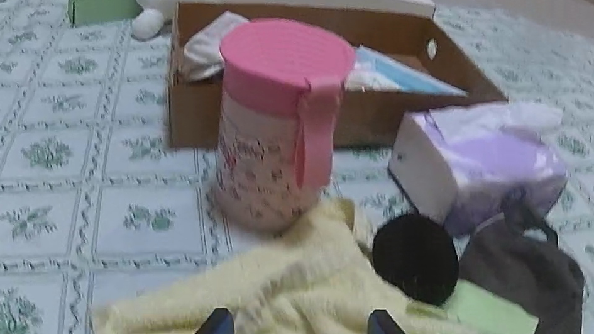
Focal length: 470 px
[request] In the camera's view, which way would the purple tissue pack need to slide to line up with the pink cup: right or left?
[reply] left
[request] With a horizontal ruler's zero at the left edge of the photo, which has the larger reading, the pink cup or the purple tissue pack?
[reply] the purple tissue pack
